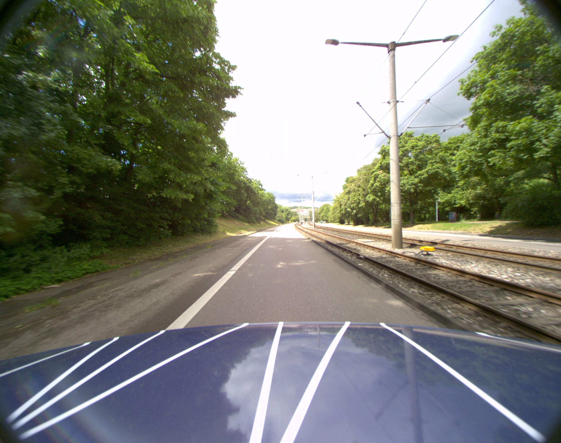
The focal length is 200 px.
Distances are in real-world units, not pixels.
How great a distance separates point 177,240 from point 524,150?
64.9 feet

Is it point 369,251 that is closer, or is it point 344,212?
point 369,251

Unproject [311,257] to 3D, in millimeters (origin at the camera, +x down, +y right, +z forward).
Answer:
(1546, 1338, 8953)

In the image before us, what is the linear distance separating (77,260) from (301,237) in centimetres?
1649

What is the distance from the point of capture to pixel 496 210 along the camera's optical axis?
91.2ft

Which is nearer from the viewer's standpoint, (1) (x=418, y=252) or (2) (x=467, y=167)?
(1) (x=418, y=252)

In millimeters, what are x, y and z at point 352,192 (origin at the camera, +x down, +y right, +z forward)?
(-7258, 16417, 45739)

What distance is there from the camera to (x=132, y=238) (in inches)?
380

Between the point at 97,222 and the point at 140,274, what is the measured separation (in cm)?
245

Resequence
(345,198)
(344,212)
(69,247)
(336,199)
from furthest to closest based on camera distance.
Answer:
(336,199)
(344,212)
(345,198)
(69,247)

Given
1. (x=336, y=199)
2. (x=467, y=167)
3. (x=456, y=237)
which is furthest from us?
(x=336, y=199)

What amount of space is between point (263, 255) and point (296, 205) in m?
61.5

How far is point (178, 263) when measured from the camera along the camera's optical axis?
837 cm

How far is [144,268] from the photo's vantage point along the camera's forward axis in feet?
24.2

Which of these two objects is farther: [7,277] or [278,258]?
[278,258]

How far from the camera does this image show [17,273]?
444 cm

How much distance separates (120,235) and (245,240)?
10.2 m

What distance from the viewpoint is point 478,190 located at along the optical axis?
23.2 metres

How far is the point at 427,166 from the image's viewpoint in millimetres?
24762

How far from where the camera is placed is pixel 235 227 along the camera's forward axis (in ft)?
105

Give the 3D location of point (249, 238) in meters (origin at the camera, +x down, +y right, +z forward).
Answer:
(1.55, -3.37, 20.93)

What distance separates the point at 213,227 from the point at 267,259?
14.7 meters

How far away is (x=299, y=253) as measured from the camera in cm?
1024
